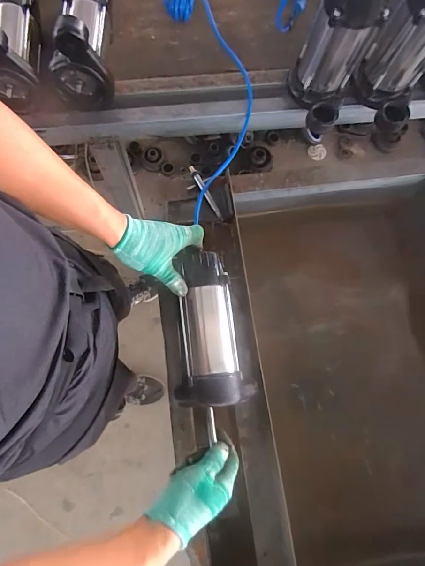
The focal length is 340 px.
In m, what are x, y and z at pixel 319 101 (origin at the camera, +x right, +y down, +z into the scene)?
(0.203, -0.352, 0.664)

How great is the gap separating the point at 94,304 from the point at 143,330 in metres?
0.984

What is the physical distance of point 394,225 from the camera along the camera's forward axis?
2.490 ft

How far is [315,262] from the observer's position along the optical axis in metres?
0.828

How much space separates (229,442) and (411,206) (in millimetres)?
603

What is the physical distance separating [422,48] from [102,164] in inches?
26.27

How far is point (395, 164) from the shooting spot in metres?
0.675

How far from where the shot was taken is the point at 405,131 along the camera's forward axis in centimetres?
158.2

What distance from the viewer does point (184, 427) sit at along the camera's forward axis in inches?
22.10

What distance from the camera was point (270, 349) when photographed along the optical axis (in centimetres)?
82.0

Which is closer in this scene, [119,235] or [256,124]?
[119,235]

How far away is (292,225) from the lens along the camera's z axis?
82.4 centimetres

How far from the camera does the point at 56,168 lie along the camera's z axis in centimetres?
38.1

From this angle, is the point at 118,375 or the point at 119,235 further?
the point at 118,375

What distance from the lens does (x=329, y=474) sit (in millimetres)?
731

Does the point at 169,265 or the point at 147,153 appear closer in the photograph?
the point at 169,265

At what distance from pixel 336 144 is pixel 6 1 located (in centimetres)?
142.6

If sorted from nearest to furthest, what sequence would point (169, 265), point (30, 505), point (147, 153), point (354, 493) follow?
point (169, 265) → point (354, 493) → point (30, 505) → point (147, 153)

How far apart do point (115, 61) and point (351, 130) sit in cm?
123.8

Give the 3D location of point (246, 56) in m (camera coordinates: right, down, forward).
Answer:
(0.069, -0.488, 0.726)

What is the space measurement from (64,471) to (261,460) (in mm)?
983

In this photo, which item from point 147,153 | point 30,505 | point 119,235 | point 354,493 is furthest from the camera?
point 147,153

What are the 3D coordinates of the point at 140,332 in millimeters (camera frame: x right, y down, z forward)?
(-302, 203, 1366)
